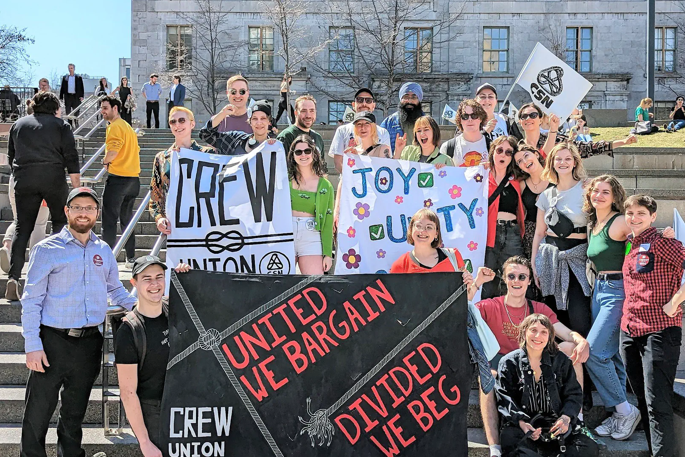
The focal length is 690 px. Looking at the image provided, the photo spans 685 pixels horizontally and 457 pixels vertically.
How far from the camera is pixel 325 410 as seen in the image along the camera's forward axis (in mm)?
4628

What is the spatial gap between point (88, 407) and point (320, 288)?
7.42 feet

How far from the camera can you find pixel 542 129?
25.3ft

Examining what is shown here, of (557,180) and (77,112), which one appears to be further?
(77,112)

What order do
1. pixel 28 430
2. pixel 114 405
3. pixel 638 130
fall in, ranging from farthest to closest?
1. pixel 638 130
2. pixel 114 405
3. pixel 28 430

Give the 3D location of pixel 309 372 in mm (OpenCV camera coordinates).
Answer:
(-224, 974, 4662)

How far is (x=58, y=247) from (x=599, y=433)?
13.7 ft

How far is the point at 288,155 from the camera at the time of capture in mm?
5891

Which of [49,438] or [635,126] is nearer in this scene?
[49,438]

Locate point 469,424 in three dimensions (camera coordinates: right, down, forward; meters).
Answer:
(1.00, 1.55, 5.43)

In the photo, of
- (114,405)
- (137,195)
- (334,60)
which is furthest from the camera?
(334,60)

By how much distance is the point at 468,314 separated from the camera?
495 centimetres

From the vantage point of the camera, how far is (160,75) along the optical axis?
30.6m

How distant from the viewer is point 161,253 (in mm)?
8408

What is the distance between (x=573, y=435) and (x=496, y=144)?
2559 millimetres

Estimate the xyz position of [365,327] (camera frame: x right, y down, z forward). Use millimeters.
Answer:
(158, 679, 4727)

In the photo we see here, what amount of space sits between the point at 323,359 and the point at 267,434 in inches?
24.3

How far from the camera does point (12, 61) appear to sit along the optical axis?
895 inches

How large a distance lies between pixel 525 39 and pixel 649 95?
13395 mm

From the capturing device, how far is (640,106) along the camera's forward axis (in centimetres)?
2093

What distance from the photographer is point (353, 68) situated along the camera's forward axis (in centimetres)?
3136

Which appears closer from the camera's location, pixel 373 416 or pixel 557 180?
pixel 373 416

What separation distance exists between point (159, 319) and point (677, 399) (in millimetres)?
3830
